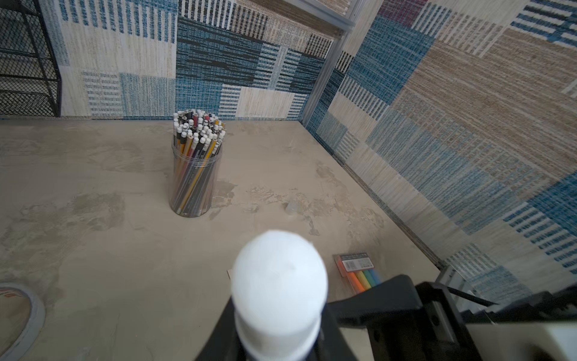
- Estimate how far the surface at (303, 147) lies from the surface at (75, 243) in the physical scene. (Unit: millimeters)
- ~654mm
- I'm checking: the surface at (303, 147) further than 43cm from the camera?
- Yep
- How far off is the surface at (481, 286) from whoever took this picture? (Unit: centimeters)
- ~56.1cm
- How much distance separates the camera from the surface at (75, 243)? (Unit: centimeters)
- ~31.3cm
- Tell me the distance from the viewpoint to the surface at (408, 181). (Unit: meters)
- ~0.662m
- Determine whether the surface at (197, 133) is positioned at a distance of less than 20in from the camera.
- Yep
